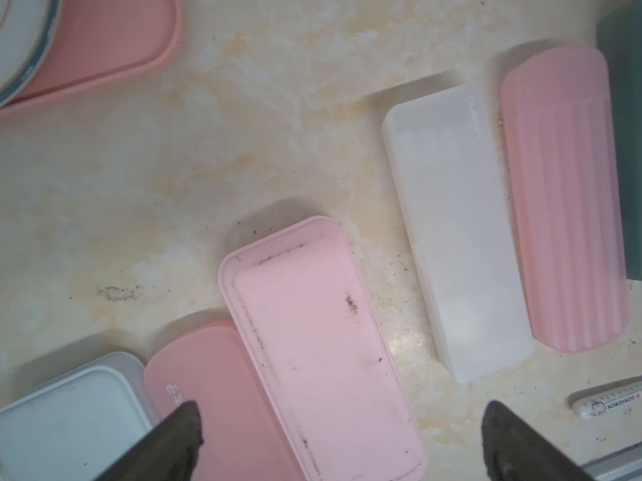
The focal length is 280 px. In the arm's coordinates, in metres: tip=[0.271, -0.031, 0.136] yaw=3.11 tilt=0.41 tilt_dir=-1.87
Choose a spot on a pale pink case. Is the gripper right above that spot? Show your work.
Pale pink case: pixel (313, 331)
Where the gripper would land: (314, 314)
Offset right in the picture ≈ -0.001 m
Offset up in the picture ≈ -0.012 m
Picture right, in the arm's axes = (cos(yaw), sin(yaw)) = (cos(3.11), sin(3.11)) = (-1.000, 0.032)
Picture up, in the arm's axes = (-sin(yaw), cos(yaw)) = (-0.032, -1.000)
Move = offset right · picture right + offset up · picture up = -0.001 · (-1.000, 0.032) + (-0.012) · (-0.032, -1.000) = (0.001, 0.012) m
New position = tip + move = (0.271, -0.031) + (0.001, 0.012) = (0.272, -0.019) m
Distance to move = √(0.001² + 0.012²) = 0.012 m
Lined up (within 0.02 m)? 0.012 < 0.02, so yes
